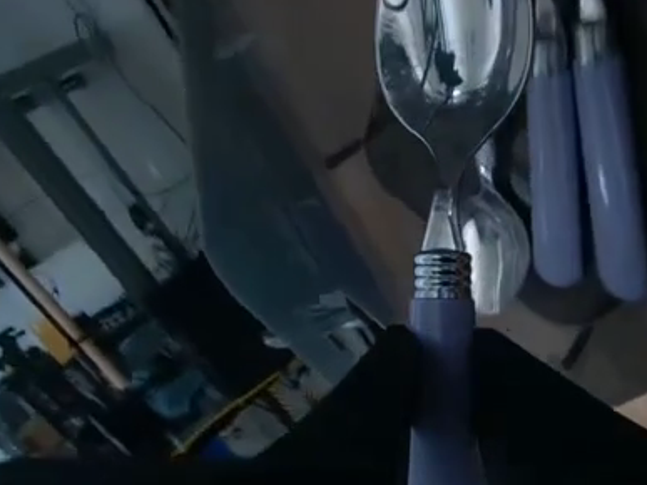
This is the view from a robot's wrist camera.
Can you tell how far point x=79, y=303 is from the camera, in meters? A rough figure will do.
Roughly 2.49 meters.
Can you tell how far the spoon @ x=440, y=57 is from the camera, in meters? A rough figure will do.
Roughly 0.10 meters.
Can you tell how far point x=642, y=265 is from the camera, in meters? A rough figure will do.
Roughly 0.16 meters.
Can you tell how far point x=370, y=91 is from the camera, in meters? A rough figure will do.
Roughly 0.21 meters.
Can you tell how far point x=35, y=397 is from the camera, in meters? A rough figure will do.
Roughly 2.46 meters.
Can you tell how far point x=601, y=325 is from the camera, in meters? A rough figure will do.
Roughly 0.20 meters.
